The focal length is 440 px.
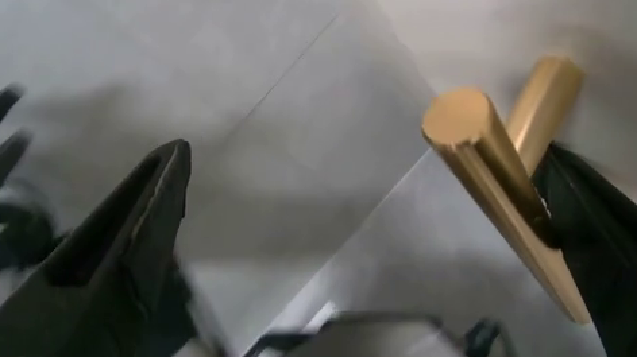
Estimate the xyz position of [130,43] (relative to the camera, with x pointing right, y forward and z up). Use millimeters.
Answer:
(-211, 493, 151)

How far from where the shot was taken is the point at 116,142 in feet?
1.846

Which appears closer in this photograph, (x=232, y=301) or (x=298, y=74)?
(x=298, y=74)

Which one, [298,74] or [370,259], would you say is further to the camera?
[370,259]

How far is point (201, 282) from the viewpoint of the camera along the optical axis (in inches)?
30.70

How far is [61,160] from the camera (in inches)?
22.22

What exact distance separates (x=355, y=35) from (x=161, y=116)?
0.275m

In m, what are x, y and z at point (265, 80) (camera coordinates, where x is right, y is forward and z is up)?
(-0.070, 0.579, 0.130)

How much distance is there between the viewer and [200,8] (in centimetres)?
49.3

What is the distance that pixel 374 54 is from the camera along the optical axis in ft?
2.034

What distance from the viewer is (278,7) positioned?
52.2cm

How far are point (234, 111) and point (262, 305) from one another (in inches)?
17.26

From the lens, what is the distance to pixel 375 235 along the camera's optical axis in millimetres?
877

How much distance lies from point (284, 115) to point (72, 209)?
1.044 ft

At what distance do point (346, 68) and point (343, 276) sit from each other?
0.462m

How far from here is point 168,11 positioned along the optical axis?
19.09 inches

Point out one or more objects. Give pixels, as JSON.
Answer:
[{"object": "brass handle", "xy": [506, 187]}]
